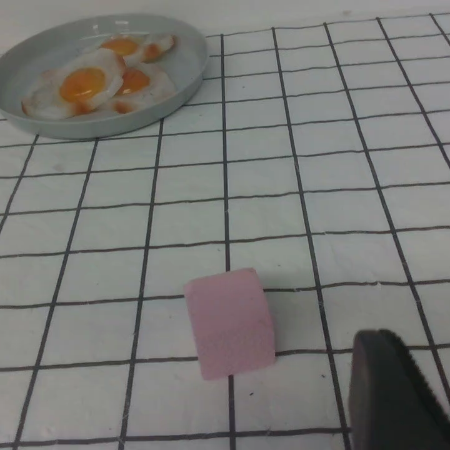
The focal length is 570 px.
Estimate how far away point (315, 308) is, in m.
0.289
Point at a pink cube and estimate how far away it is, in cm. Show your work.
Pixel: (229, 322)
Endpoints: (220, 274), (243, 373)
Apparent size = sqrt((243 - 220)^2 + (373 - 274)^2) = 102 px
Physical size ≈ 4.7 cm
Depth = focal length * physical size / apparent size = 570 * 4.7 / 102 = 26.3 cm
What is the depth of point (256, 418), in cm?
24.8
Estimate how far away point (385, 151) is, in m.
0.380
